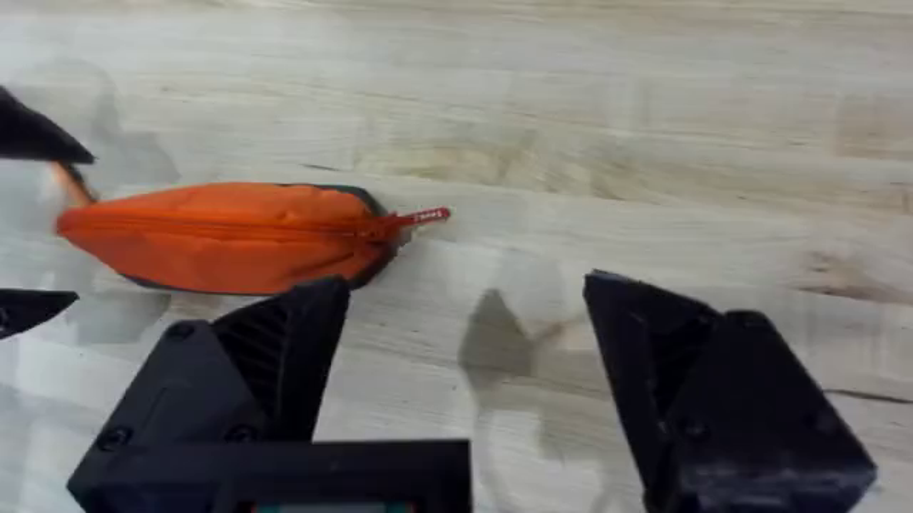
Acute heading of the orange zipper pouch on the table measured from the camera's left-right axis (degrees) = 7 deg
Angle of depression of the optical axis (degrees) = 74 deg
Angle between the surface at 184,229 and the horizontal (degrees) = 16 deg
